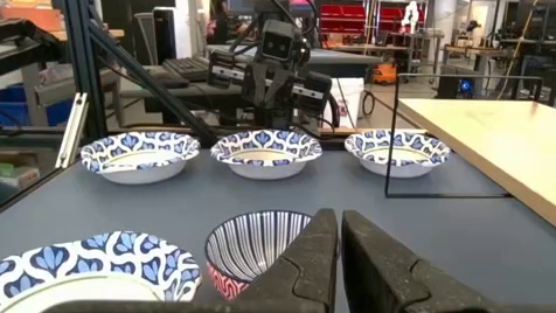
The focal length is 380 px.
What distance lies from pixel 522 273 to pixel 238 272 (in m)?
0.30

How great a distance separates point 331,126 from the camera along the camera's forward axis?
2.886ft

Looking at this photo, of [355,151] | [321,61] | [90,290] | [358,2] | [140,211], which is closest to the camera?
[90,290]

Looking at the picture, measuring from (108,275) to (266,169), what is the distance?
11.91 inches

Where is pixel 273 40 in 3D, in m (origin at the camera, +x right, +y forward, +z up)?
(-0.005, 0.564, 0.171)

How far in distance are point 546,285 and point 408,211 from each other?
0.18 metres

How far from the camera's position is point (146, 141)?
27.93 inches

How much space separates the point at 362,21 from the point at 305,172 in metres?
4.11

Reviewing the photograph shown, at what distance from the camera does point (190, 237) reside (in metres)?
0.44

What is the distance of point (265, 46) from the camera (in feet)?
1.86

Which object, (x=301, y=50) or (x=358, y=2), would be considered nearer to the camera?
(x=301, y=50)

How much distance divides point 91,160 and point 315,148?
36.3 centimetres

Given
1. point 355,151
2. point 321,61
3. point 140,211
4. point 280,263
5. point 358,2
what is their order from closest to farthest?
point 280,263 → point 140,211 → point 355,151 → point 321,61 → point 358,2

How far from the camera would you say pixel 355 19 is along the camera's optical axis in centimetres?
430.5

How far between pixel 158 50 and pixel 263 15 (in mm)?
1930

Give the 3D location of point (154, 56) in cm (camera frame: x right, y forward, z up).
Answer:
(-74.9, 238.1, 61.0)

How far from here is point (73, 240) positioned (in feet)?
1.44

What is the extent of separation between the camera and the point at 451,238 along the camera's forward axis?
44.6 centimetres

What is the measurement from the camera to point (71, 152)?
0.68 meters

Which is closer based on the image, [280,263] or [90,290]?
[280,263]

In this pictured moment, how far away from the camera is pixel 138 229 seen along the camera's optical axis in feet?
1.51

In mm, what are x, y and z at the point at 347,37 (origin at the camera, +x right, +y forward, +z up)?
(806, 4346, 1364)

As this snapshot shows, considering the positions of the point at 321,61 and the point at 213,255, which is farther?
the point at 321,61
